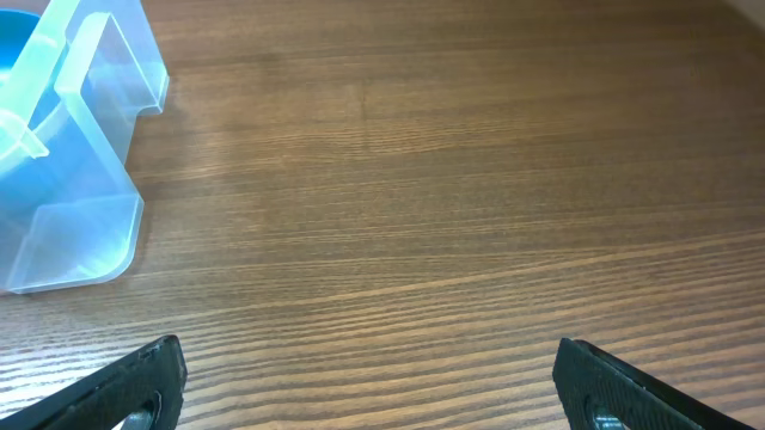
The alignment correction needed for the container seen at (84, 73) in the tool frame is 0.179 meters to the left and 0.052 meters up.
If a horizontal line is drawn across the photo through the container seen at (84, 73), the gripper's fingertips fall below it.
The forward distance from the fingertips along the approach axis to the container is 0.173 meters.
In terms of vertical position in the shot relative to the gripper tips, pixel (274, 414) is further down.
